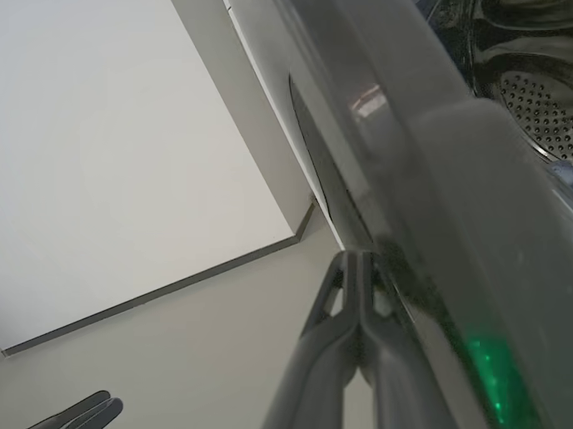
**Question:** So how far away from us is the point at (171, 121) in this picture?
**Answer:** Roughly 5.3 feet from the viewpoint.

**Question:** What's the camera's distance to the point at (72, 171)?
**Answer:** The depth is 5.6 feet.

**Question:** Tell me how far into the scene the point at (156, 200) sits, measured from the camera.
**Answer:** 5.8 feet, roughly.

